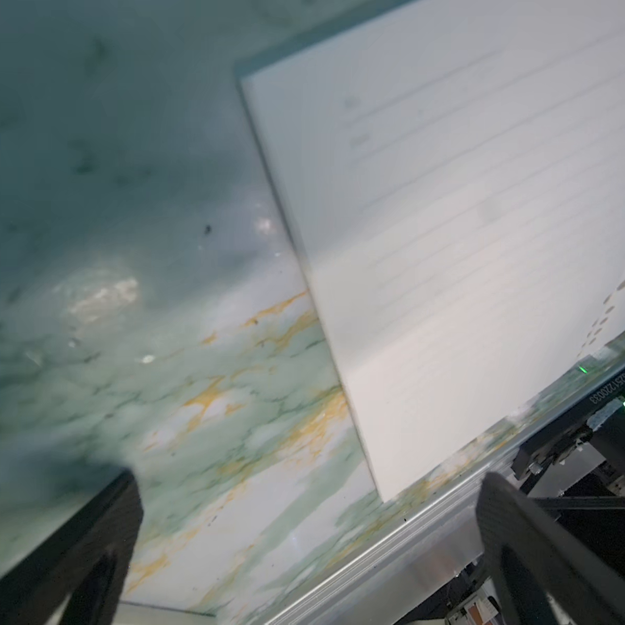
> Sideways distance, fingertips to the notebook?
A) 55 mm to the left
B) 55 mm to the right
B)
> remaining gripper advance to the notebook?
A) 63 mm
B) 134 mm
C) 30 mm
C)
